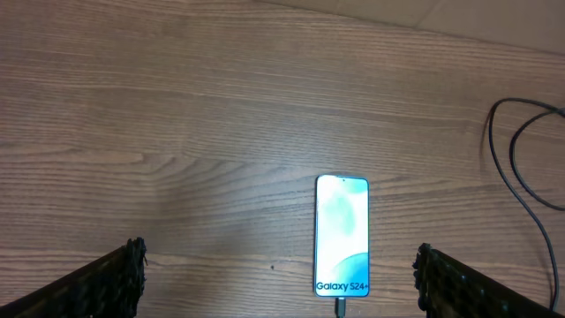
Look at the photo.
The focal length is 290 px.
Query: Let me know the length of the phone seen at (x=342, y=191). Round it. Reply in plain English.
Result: Lengthwise, the phone seen at (x=342, y=191) comes in at around 16 cm.
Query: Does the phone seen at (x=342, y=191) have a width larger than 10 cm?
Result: No
